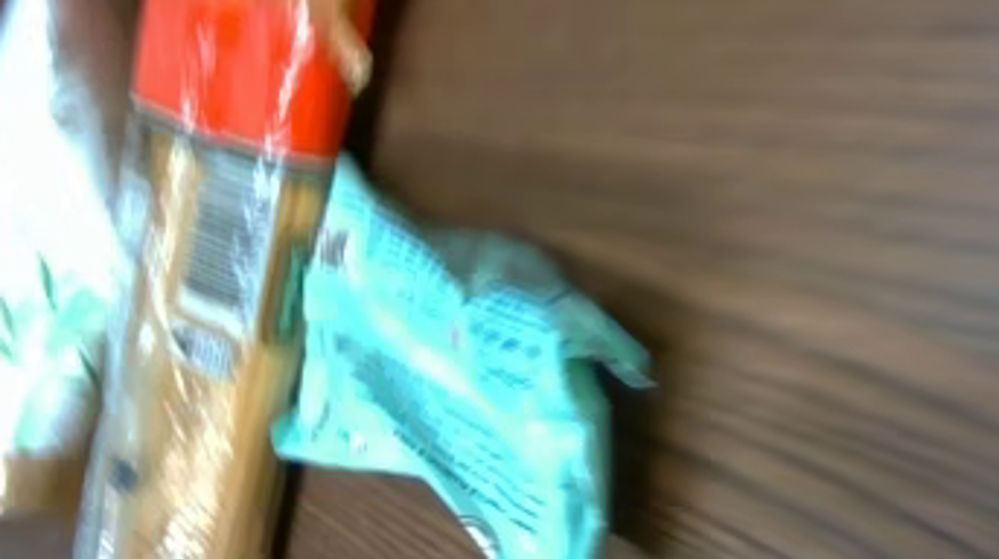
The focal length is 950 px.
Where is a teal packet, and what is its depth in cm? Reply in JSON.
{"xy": [455, 345], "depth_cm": 20.0}
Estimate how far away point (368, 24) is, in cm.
25.0
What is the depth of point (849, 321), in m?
0.18
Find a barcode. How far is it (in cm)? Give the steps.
Location: (237, 202)
Endpoints: (218, 320), (244, 159)
Size in the image = √((244 - 218)² + (320 - 159)²) = 163 px
Actual size ≈ 4.5 cm
Depth = focal length · actual size / size in the image = 950 · 4.5 / 163 = 26.2 cm
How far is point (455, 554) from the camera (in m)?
0.25
